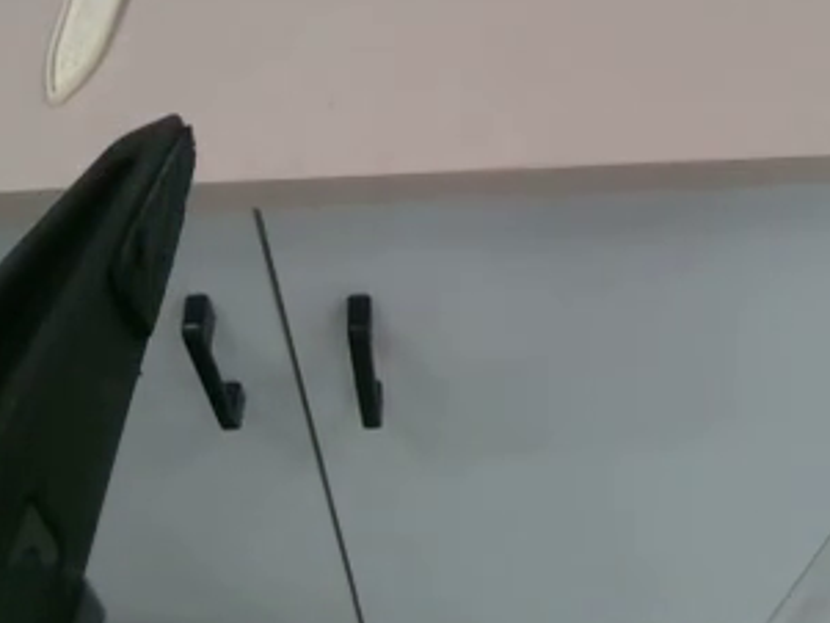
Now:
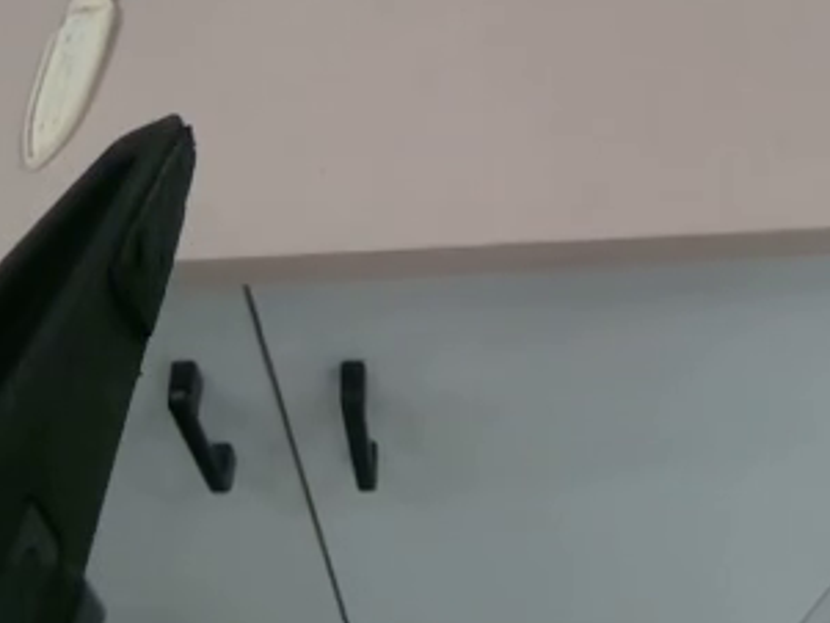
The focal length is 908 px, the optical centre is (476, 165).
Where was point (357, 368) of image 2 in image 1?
[364, 302]
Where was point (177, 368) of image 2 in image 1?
[191, 301]
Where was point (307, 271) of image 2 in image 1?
[318, 195]
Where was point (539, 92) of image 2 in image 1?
[538, 35]
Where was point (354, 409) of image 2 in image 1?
[361, 345]
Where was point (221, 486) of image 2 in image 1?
[231, 423]
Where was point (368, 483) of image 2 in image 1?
[373, 421]
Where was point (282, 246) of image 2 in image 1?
[294, 170]
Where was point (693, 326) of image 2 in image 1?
[685, 259]
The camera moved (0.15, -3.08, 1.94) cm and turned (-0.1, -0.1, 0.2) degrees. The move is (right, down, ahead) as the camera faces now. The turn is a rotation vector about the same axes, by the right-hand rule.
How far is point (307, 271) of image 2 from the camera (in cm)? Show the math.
In image 1: (318, 195)
Lens distortion: small
With the camera's turn undone = (318, 195) rotated by (0.1, 0.1, -0.2) degrees = (320, 194)
Parallax in y = 194 - 271 = -77 px
Pixels from centre = 194 - 165 = 29 px
Depth = (focal length × move down - pixels from centre × move ahead) / parallax = (908 × (-3.08) - 29 × 1.94) / (-77) = (-2796.64 - 56.26) / (-77) = -2852.9 / (-77) = 37.1 cm
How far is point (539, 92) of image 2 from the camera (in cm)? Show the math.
In image 1: (538, 35)
Lens distortion: small
With the camera's turn undone = (538, 35) rotated by (0.1, 0.1, -0.2) degrees = (539, 33)
Parallax in y = 33 - 92 = -59 px
Pixels from centre = 33 - 165 = -132 px
Depth = (focal length × move down - pixels from centre × move ahead) / parallax = (908 × (-3.08) - (-132) × 1.94) / (-59) = (-2796.64 - (-256.08)) / (-59) = -2540.56 / (-59) = 43.1 cm
